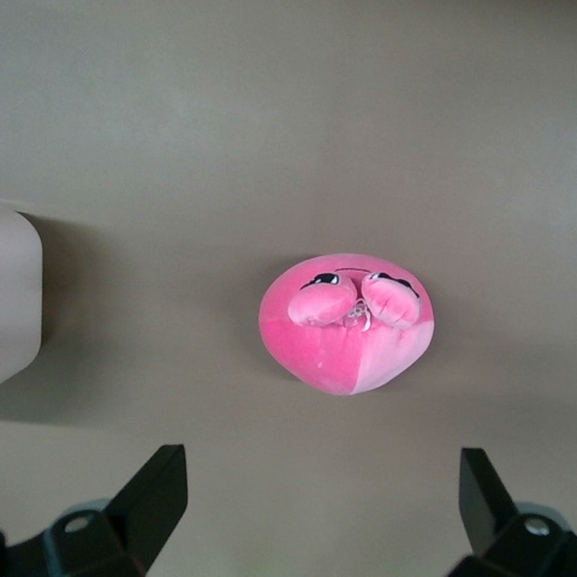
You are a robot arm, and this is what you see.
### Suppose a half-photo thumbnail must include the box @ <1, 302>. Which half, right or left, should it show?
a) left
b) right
a

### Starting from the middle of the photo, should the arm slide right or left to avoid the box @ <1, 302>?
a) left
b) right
b

